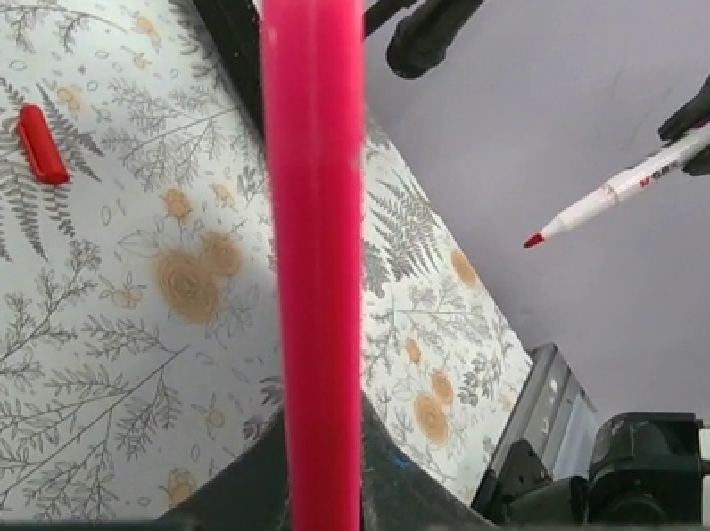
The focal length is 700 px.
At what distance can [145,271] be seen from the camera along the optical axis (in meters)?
0.366

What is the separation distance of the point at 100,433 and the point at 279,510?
0.788ft

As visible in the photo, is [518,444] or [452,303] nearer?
[518,444]

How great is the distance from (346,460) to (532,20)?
67.7 centimetres

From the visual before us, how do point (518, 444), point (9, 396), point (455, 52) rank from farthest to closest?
point (455, 52) > point (518, 444) > point (9, 396)

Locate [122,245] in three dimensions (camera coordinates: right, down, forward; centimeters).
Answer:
(-12.1, -1.0, 36.3)

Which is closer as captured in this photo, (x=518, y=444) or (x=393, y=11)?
(x=393, y=11)

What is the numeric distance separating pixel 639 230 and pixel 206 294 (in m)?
0.468

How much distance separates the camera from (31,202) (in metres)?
0.331

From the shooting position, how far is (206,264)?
0.405 m

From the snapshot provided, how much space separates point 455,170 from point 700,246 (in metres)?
0.246

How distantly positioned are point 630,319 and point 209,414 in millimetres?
511

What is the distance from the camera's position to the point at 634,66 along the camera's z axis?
64.8 cm

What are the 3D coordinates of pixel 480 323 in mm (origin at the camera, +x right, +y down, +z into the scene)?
(118, 55, 661)

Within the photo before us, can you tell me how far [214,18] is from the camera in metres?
0.511

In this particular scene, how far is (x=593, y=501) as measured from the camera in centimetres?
44.9

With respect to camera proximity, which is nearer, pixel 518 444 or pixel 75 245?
pixel 75 245

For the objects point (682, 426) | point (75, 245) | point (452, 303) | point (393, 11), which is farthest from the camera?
point (452, 303)

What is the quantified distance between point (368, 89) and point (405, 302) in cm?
28.1

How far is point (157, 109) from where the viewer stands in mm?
442

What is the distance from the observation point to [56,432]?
0.281 m

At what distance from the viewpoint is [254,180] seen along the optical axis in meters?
0.487

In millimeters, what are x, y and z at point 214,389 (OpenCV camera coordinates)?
(-74, 65, 362)
